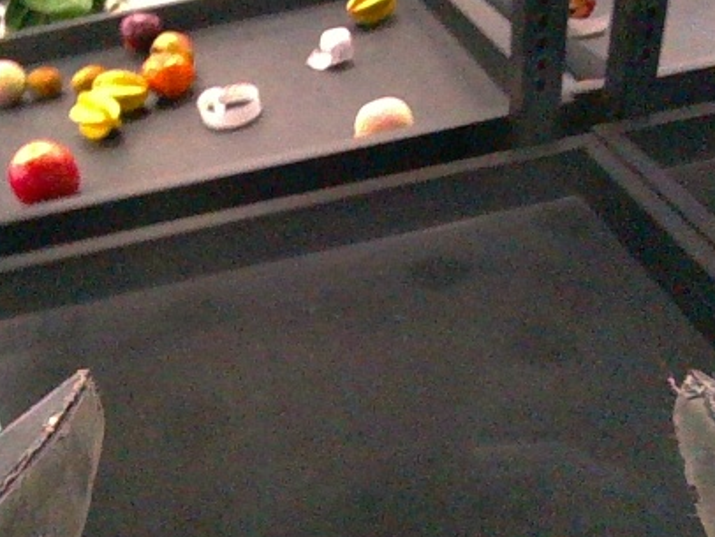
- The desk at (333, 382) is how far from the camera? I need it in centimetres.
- 67.8 cm
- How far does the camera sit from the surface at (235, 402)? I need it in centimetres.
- 67.3 cm
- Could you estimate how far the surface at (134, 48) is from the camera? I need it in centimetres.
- 144.0 cm
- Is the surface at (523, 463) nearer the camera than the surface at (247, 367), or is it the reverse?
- the surface at (523, 463)
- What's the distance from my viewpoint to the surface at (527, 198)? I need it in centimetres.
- 85.1 cm
